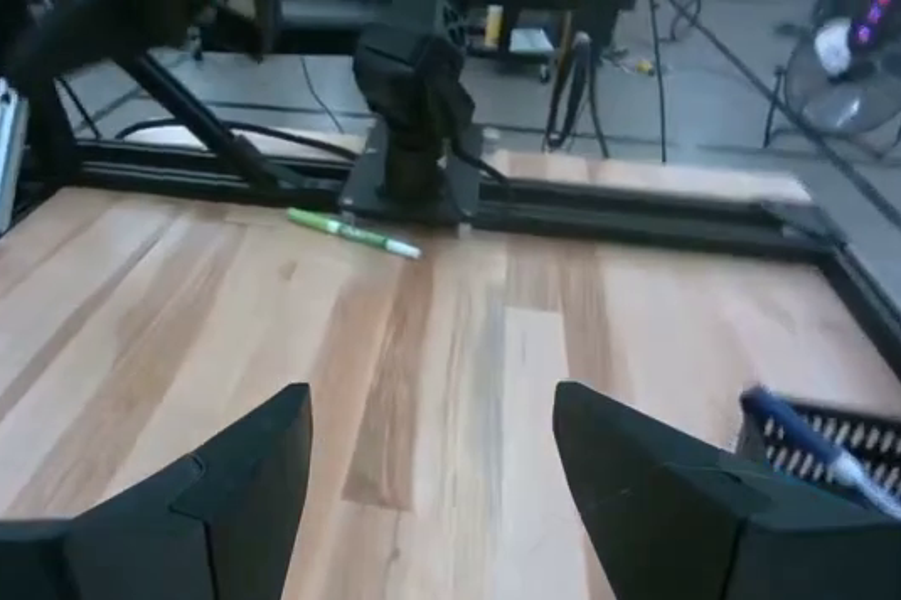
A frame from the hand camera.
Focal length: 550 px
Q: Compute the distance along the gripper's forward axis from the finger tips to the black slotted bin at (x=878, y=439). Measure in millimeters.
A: 149
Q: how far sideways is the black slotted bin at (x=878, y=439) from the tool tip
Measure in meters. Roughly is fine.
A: right by 0.25
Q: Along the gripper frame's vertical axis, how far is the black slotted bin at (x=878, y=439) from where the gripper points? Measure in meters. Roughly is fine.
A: down by 0.11
